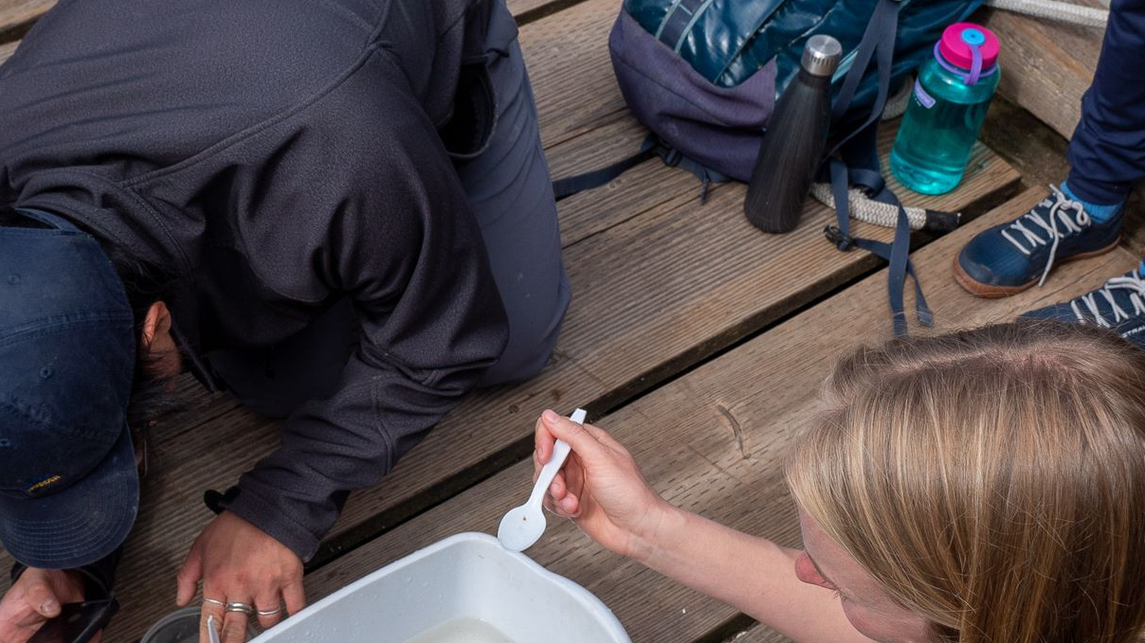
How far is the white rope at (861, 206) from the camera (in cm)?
182.8
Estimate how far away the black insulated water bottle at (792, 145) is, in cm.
175.5
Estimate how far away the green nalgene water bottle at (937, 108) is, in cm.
185.3
